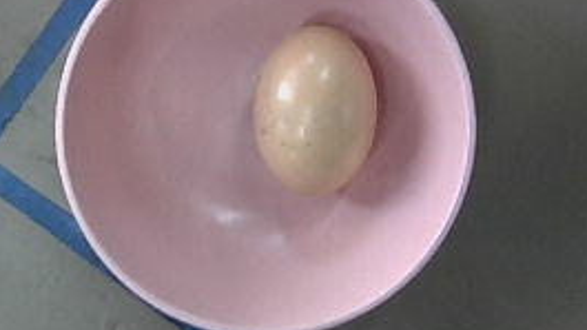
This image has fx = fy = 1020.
(1) Suppose the length of the egg at (315, 94) minus the length of the pink bowl at (182, 211) came out above zero. Must something have gone wrong?
Solution: yes
(2) If a camera's view just spans the egg at (315, 94), would the pink bowl at (182, 211) at that same distance fit inside it too?
Solution: no
